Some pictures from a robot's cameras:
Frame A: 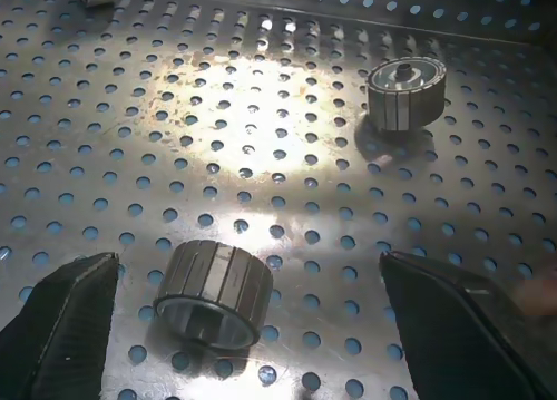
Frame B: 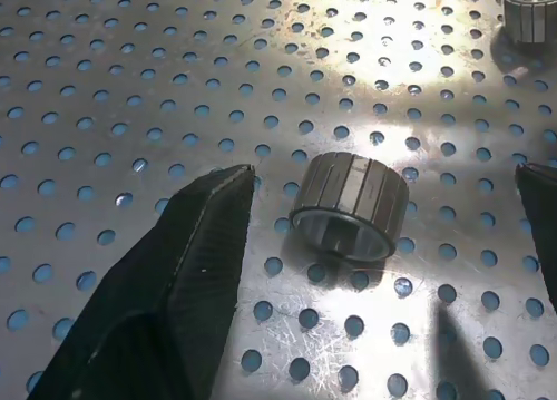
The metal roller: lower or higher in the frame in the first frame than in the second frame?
lower
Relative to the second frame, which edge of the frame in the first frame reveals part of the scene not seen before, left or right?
right
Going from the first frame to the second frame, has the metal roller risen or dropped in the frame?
risen
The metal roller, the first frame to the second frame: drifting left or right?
right
